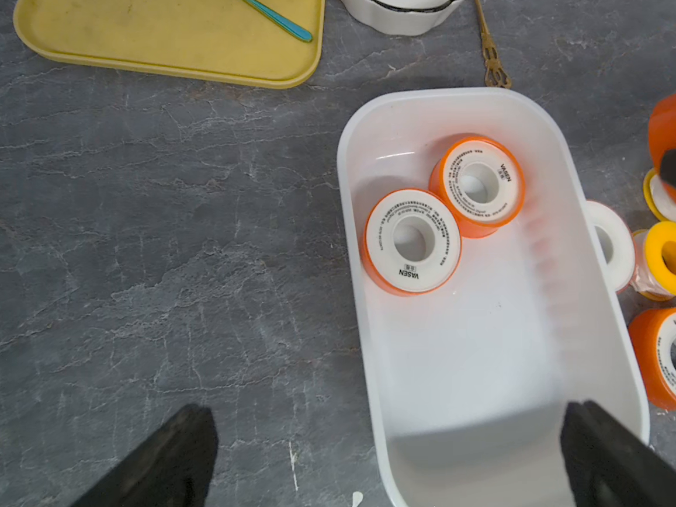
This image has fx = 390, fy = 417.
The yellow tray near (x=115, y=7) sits 36.4 cm from the gripper's fingertips.
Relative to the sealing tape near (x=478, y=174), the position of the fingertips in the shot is lower.
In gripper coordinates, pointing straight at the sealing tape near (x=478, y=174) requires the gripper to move down.
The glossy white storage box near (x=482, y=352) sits 21.0 cm from the gripper's fingertips.
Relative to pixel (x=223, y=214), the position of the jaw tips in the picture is lower.
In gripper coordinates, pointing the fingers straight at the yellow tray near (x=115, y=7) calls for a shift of 21.7 cm left and 7.3 cm up.
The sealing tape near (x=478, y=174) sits 23.7 cm from the gripper's fingertips.
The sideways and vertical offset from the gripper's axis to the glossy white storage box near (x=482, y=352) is 6.9 cm right and 13.6 cm down.
